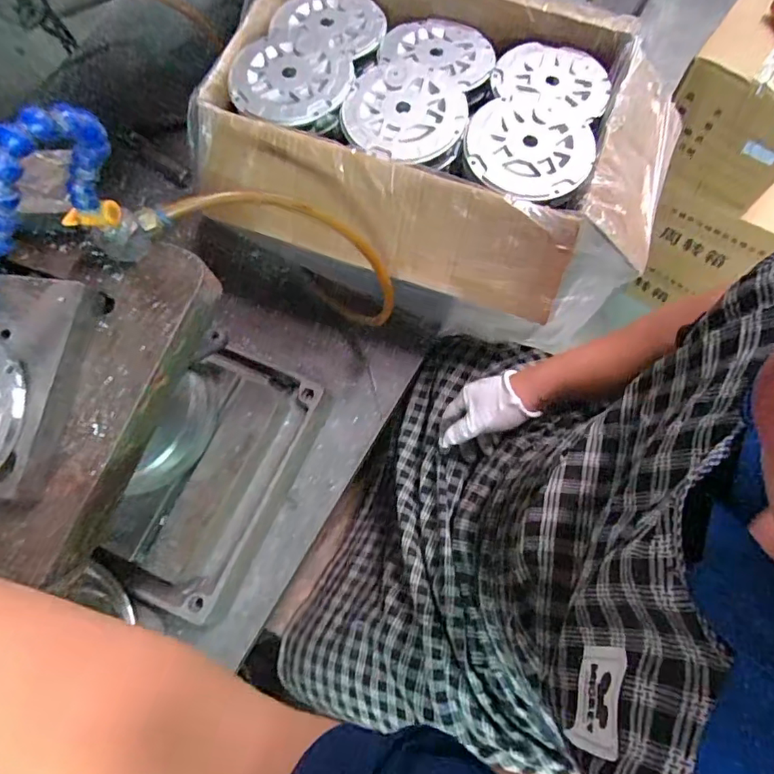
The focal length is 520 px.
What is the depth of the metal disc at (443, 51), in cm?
61.9
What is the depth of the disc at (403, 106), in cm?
57.6
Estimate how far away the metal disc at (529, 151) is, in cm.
55.6
